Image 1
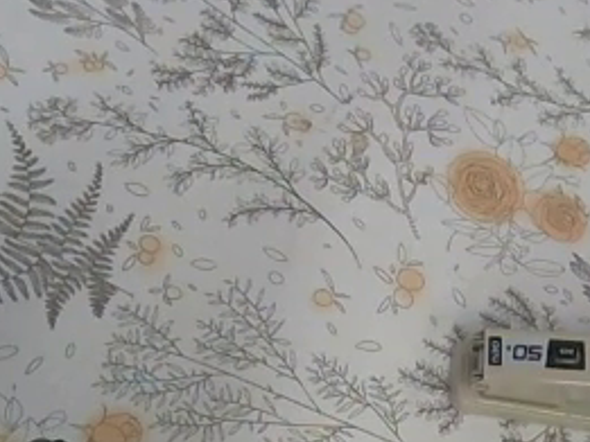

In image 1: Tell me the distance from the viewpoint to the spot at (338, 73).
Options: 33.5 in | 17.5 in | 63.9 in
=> 17.5 in
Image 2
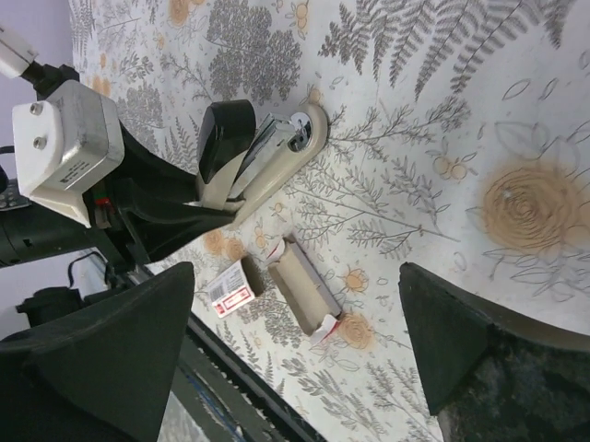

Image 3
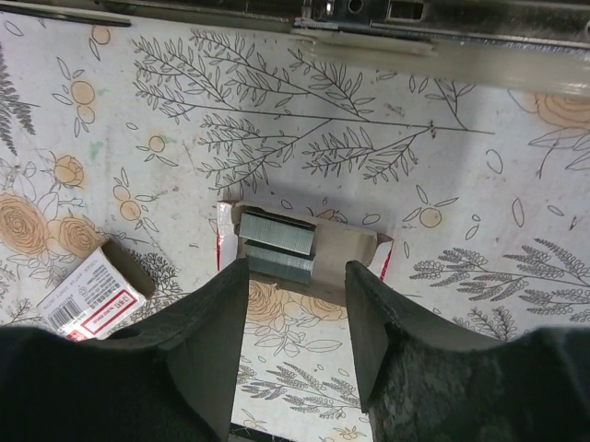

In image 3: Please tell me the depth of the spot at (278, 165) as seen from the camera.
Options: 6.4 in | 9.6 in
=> 6.4 in
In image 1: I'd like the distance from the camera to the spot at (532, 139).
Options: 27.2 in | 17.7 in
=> 17.7 in
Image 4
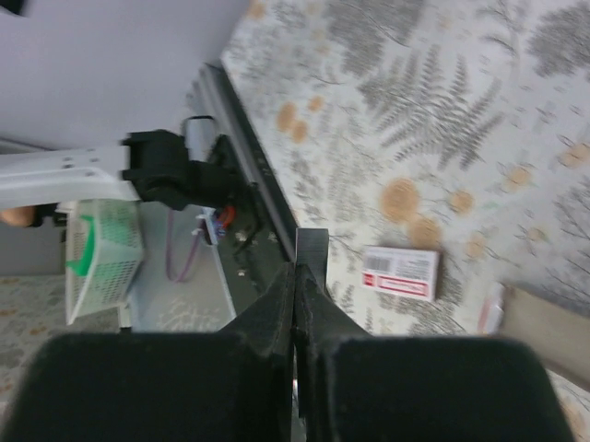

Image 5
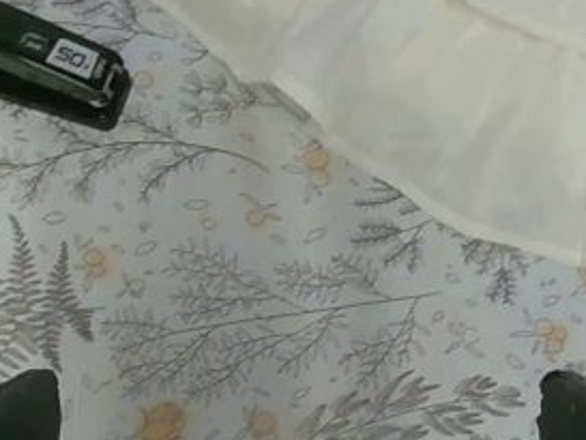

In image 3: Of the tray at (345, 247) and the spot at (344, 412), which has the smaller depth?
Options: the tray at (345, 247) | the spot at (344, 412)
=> the tray at (345, 247)
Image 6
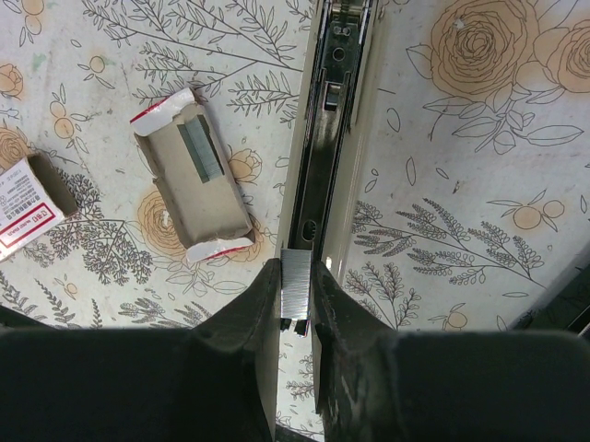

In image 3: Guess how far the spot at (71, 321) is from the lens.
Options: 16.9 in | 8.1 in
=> 8.1 in
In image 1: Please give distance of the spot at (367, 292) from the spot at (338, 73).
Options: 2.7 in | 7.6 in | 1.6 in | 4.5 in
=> 4.5 in
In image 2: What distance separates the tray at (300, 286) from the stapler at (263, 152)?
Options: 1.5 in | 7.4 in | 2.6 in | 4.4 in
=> 4.4 in
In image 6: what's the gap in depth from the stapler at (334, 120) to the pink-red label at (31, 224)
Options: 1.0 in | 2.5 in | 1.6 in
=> 2.5 in
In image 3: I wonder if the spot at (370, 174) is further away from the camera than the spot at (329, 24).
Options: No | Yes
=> Yes
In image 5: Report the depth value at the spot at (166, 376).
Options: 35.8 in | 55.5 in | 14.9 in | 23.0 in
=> 14.9 in
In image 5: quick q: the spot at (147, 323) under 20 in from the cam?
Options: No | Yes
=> Yes
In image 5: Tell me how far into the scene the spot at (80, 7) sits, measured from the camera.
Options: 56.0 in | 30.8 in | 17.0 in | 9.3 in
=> 17.0 in
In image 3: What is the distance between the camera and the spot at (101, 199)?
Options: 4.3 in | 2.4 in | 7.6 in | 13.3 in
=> 7.6 in
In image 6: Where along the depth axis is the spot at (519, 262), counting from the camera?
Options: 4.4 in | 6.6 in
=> 6.6 in
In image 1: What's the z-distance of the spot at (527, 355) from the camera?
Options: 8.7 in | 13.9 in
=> 13.9 in
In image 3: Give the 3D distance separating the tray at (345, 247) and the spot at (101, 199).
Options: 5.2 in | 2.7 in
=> 5.2 in
